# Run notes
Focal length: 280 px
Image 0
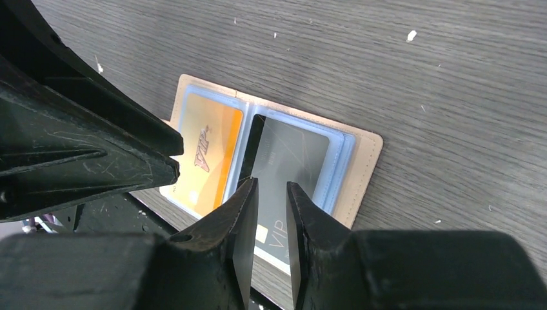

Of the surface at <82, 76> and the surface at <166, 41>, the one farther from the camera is the surface at <166, 41>.
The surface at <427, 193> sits 14.5 centimetres from the camera.
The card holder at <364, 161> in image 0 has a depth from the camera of 15.6 centimetres.
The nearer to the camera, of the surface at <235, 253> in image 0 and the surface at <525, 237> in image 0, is the surface at <235, 253> in image 0.
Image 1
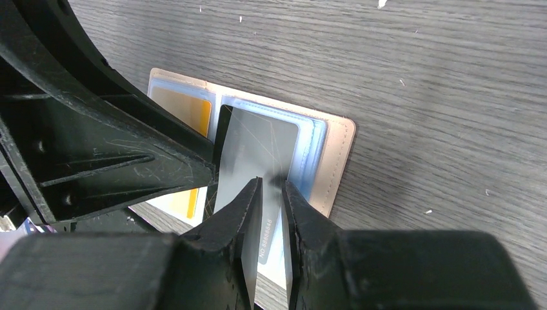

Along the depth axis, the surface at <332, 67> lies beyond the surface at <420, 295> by 11.0 centimetres.
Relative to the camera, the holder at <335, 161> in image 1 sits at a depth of 14.2 centimetres.
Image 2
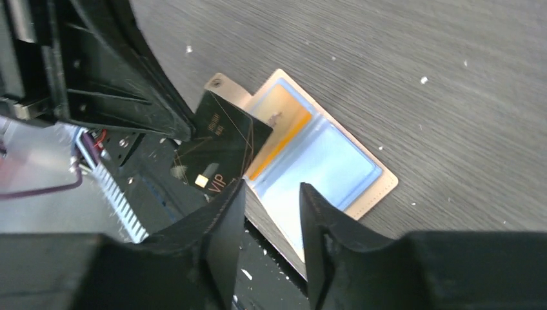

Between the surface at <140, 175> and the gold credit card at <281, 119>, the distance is 21.2 centimetres.
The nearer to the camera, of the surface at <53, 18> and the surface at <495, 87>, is the surface at <53, 18>.
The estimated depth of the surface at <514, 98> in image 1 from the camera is 10.5 centimetres.
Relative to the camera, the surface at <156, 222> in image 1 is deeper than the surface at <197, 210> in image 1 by 3.7 centimetres.
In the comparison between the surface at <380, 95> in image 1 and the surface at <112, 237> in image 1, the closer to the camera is the surface at <112, 237> in image 1.
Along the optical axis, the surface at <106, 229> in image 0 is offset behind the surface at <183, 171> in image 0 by 7.0 centimetres.
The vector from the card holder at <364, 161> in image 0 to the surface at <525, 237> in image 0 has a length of 7.9 centimetres.
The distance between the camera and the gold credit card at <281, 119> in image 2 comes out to 26.7 centimetres.
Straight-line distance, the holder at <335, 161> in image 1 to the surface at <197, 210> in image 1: 10.7 centimetres.
